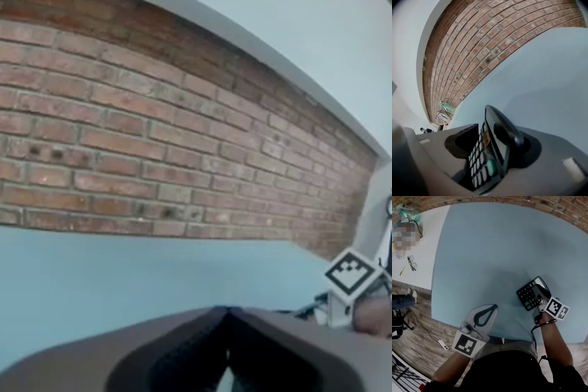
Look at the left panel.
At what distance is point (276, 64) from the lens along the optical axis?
62.8cm

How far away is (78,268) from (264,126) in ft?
2.42

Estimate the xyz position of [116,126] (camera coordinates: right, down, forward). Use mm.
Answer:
(-214, -186, 559)

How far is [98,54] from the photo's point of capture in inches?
19.40

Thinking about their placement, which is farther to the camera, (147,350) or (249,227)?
(249,227)

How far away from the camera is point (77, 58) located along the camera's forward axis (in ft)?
1.56

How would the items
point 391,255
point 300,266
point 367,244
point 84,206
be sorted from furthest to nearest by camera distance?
point 367,244
point 391,255
point 300,266
point 84,206

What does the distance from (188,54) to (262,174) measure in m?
0.50

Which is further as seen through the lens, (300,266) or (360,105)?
(360,105)

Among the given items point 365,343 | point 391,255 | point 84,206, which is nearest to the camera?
point 365,343

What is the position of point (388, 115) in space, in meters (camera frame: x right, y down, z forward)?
(1.150, -0.517, 0.965)

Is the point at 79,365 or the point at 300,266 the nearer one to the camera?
the point at 79,365

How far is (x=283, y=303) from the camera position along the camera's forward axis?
1.540 ft

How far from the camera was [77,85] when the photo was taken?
493mm

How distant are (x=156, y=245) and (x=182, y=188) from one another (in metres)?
0.19

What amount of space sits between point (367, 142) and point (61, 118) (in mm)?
1454

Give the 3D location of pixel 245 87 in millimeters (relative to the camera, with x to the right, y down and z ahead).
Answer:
(164, -381, 691)

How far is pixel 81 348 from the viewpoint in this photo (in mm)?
64

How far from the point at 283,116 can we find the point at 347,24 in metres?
0.54

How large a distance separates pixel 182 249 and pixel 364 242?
1.44 metres

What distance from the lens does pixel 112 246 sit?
55.8cm

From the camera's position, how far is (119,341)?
71mm

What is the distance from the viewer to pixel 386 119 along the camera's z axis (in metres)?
0.96
